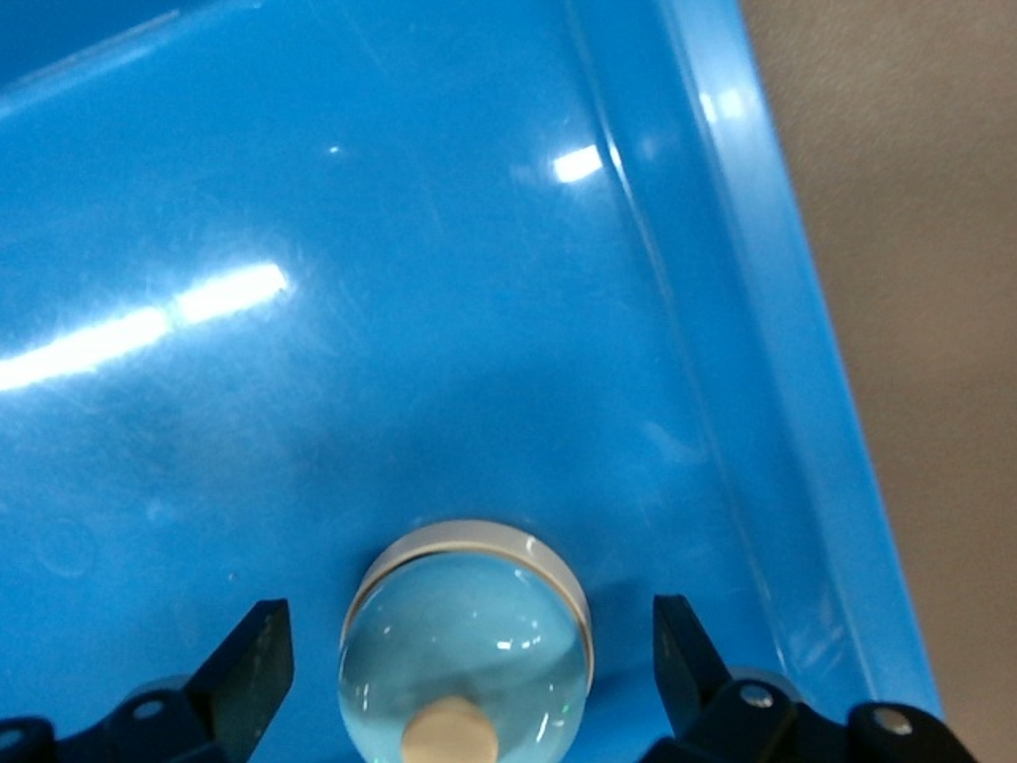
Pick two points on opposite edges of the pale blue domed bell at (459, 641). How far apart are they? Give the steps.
True size ≈ 6.0 cm
Endpoints: (340, 641), (593, 641)
Size in the image = 593 − 340 = 253 px
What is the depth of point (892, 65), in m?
0.138
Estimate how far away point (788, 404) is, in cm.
12.1
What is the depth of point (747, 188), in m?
0.114
